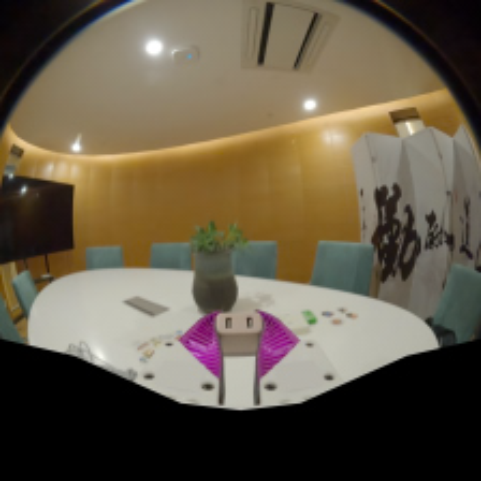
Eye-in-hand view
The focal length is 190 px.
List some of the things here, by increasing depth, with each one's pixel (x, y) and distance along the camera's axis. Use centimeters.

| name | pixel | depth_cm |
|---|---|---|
| small green object | [308, 314] | 65.4 |
| gray vase | [215, 288] | 73.0 |
| green potted plant | [215, 288] | 73.0 |
| gray rectangular box | [151, 308] | 78.6 |
| teal chair | [346, 267] | 117.8 |
| teal chair | [95, 256] | 159.9 |
| teal chair | [258, 258] | 167.5 |
| teal chair | [177, 256] | 177.9 |

